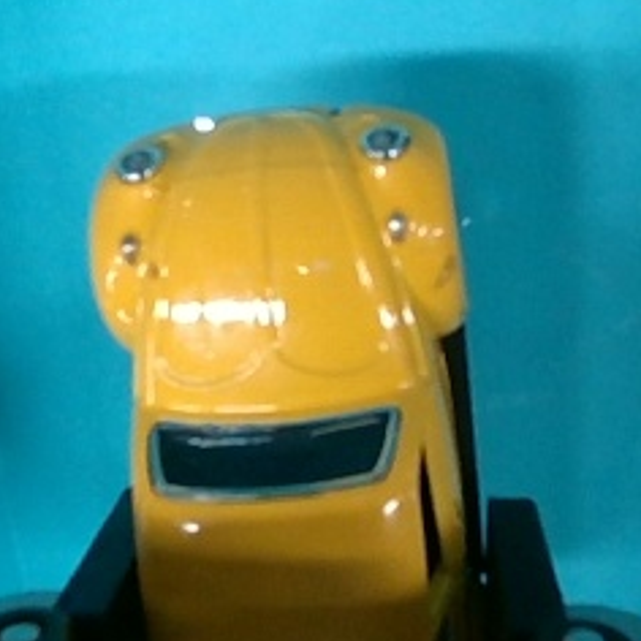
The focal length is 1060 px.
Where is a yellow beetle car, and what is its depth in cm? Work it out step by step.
Position in the image: (283, 425)
Edge pixels: (136, 490), (457, 450)
Size in the image = √((457 - 136)² + (490 - 450)²) = 323 px
Real size ≈ 3.9 cm
Distance from the camera = focal length × real size / size in the image = 1060 × 3.9 / 323 = 12.8 cm
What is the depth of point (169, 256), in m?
0.12
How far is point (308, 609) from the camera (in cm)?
12.3
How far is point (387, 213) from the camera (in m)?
0.13
